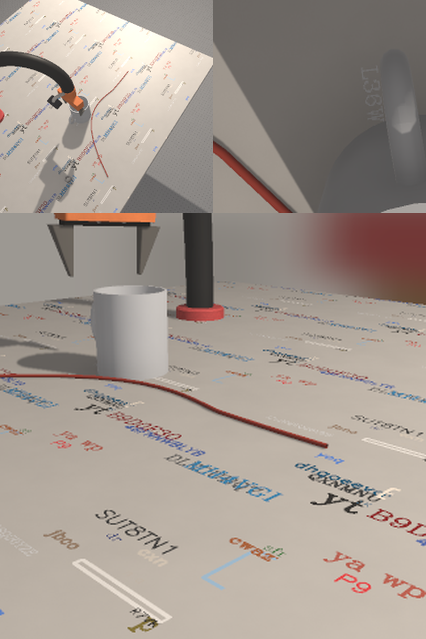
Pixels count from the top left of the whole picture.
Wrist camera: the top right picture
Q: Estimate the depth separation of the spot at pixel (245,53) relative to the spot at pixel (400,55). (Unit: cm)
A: 7.0 cm
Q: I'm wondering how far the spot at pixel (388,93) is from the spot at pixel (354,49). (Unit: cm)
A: 8.2 cm
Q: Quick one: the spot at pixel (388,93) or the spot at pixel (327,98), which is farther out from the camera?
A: The spot at pixel (327,98)
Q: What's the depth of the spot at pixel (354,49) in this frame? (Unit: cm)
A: 25.1 cm
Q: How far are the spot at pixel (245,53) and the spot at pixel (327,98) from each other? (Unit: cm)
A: 4.1 cm
